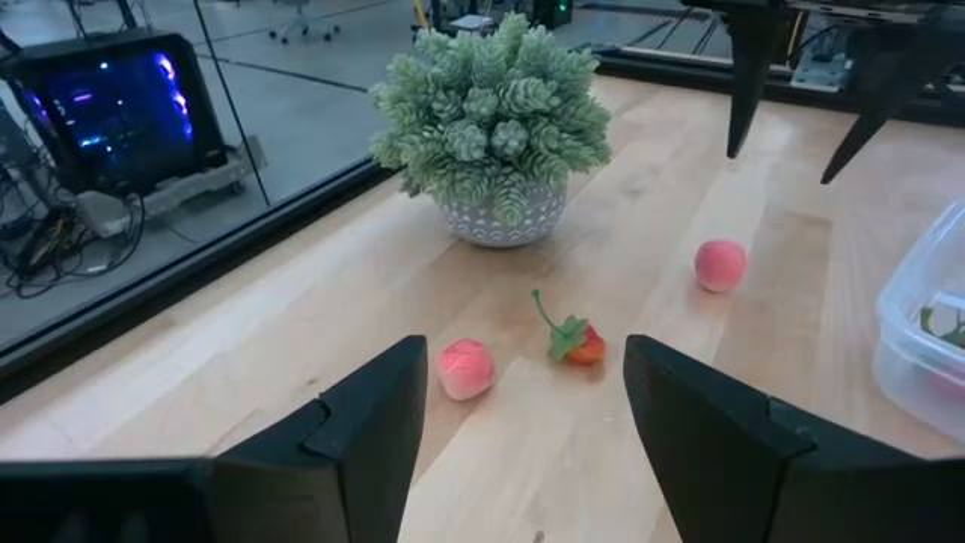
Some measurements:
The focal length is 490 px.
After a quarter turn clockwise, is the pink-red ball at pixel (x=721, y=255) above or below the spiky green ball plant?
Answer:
below
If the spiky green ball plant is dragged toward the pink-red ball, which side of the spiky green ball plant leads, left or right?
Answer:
right
